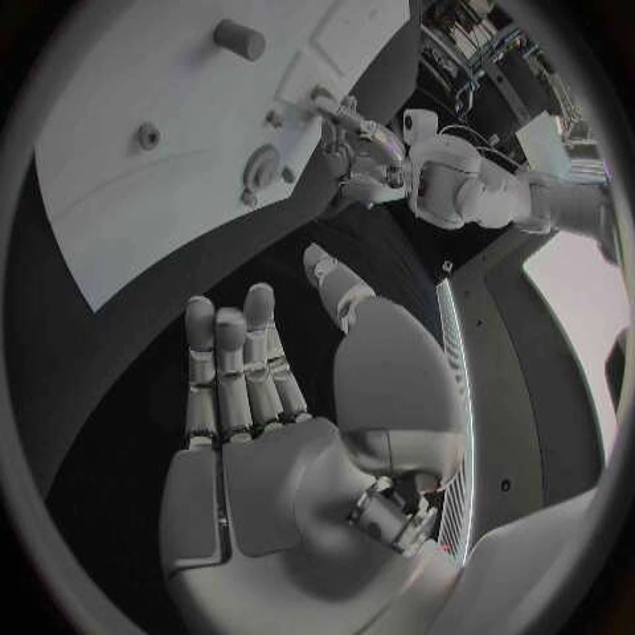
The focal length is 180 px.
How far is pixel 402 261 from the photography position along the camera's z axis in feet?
5.89

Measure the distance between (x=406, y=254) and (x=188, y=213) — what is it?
2290 millimetres

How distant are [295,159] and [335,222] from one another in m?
1.16

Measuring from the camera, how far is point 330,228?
1.27 metres

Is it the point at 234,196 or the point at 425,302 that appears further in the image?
the point at 425,302

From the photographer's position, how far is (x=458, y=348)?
137.2 cm

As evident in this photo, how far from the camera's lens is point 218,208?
0.662 feet

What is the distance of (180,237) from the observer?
0.17 m

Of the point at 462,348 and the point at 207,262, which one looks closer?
the point at 207,262

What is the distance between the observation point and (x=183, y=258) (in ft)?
0.69

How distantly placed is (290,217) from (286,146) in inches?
11.03

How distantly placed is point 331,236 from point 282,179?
100.5 centimetres

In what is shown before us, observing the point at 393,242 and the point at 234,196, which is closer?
the point at 234,196

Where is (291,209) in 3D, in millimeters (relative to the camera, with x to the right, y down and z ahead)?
(-57, -240, 458)

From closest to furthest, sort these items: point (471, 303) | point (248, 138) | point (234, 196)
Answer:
1. point (248, 138)
2. point (234, 196)
3. point (471, 303)

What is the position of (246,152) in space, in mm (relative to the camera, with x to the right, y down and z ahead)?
(-79, -159, 170)

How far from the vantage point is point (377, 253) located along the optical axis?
1525 millimetres

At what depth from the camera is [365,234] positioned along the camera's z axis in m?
1.54

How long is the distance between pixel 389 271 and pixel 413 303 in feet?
1.15

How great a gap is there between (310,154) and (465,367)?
172.9cm

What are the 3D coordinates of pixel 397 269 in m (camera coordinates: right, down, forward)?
(0.851, -0.385, 1.634)

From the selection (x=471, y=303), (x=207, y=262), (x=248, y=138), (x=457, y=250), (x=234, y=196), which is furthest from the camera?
(x=457, y=250)

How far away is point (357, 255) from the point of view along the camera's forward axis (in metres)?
1.32
